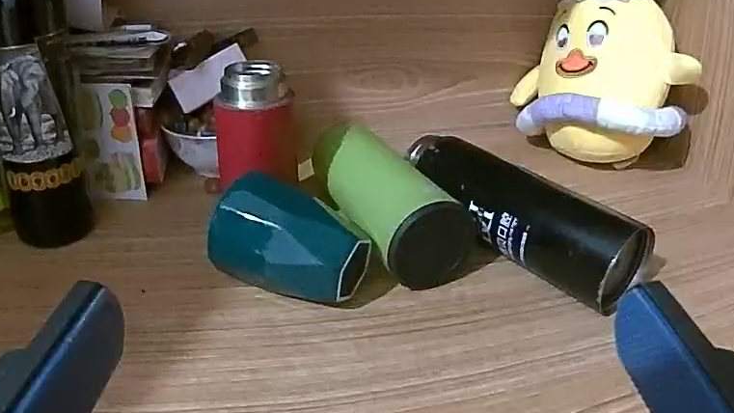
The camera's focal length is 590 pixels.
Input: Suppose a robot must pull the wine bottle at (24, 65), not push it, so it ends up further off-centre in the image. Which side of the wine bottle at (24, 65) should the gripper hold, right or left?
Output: Left.
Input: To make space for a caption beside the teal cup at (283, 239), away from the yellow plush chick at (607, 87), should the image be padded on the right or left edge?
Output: Left.
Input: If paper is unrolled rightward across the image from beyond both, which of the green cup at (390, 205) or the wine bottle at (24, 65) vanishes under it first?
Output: The wine bottle.
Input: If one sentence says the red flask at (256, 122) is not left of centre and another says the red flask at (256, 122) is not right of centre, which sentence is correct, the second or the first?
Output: The second.
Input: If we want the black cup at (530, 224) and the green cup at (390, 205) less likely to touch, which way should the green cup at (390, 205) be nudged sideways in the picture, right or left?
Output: Left.
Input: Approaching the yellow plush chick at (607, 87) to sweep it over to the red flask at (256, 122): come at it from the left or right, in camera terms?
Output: Right.
